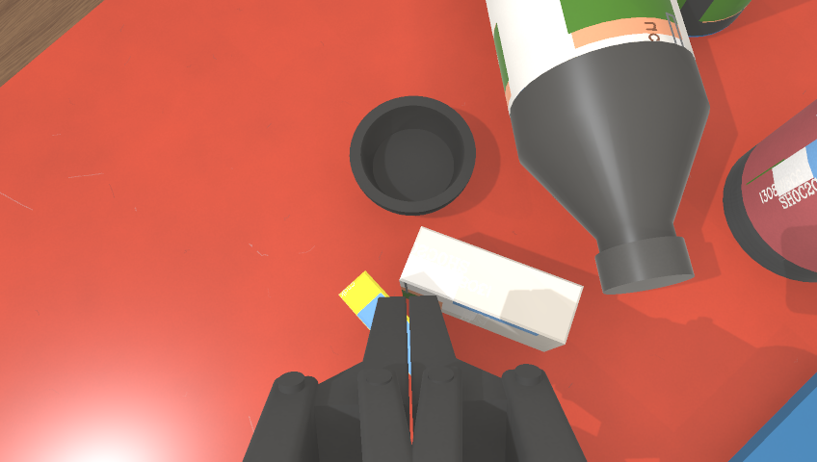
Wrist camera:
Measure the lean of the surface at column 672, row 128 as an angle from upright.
54 deg
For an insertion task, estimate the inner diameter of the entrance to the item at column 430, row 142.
4.2 cm
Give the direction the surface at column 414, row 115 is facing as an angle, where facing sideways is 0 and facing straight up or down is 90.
13 deg
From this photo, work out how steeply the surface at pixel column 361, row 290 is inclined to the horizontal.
0 deg
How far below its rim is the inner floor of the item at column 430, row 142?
1.4 cm
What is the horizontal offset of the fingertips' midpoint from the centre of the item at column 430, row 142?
8.0 cm
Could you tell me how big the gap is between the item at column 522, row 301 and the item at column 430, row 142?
1.1 cm
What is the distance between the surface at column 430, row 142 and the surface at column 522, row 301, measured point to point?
8.7 cm
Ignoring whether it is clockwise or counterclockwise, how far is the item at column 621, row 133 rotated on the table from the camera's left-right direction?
82 deg
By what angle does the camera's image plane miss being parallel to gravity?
74 deg
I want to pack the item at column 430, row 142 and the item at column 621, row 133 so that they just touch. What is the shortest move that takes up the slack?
1.6 cm
